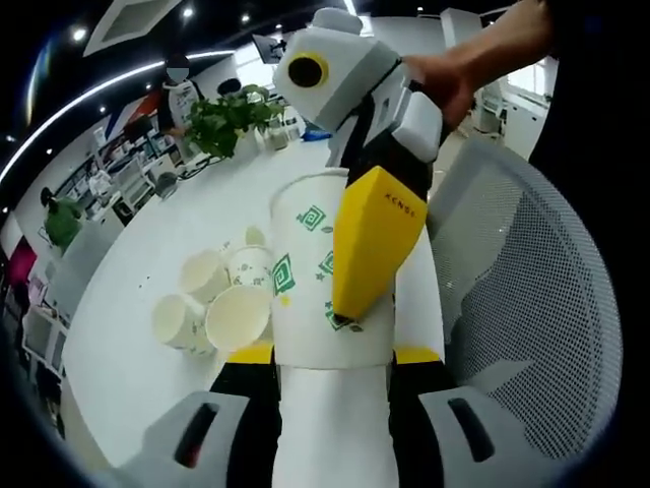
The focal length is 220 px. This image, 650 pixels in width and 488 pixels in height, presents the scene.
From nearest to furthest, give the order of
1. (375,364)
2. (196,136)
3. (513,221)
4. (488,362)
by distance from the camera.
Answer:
(375,364)
(488,362)
(513,221)
(196,136)

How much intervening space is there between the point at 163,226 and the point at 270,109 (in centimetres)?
54.5

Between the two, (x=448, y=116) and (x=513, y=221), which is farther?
(x=513, y=221)

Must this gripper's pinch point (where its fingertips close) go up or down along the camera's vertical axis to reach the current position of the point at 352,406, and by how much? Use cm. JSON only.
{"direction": "down", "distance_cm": 12.2}

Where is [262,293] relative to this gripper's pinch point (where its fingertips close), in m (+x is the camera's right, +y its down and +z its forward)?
(-0.064, -0.001, 0.076)

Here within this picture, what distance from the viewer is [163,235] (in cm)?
50.1

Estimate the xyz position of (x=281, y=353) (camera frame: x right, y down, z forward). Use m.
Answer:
(-0.020, 0.044, 0.077)

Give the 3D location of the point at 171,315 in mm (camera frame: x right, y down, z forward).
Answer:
(-197, 89, 200)

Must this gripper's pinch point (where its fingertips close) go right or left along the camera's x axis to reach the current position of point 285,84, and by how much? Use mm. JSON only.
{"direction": "left", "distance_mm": 28}

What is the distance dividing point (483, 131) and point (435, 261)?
373.5 cm

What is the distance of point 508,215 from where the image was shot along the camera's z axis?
206 millimetres

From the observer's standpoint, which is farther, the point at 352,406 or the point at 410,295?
the point at 410,295

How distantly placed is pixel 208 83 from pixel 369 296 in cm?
678.4

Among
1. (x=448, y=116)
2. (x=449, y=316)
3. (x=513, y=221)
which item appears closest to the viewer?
(x=448, y=116)

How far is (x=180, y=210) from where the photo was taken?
580 millimetres

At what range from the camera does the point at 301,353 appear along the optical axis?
7.1 cm

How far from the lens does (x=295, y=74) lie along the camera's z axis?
106 millimetres

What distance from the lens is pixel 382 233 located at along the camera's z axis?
0.068m

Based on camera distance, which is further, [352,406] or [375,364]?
[352,406]

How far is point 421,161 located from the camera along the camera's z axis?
78 mm

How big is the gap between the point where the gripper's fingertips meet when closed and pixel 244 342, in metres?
0.099

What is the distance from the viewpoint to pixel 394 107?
0.256ft

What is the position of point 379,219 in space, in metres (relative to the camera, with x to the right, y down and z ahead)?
(0.016, -0.008, 0.068)

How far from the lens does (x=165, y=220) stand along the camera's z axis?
0.568m

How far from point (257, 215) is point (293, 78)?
1.220 ft

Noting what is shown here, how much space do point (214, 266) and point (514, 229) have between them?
0.385 m

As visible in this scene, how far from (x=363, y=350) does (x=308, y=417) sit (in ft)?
0.609
